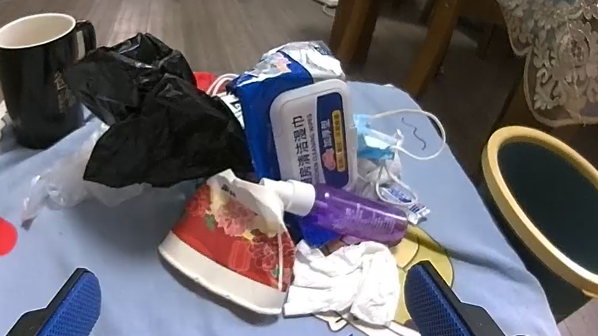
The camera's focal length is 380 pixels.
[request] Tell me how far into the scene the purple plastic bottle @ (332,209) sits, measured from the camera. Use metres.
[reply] 0.253 metres
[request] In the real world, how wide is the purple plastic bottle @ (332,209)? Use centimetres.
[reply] 2.9 centimetres
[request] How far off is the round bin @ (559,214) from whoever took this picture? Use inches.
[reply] 16.3 inches
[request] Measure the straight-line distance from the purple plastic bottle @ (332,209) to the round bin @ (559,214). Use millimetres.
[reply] 430 millimetres
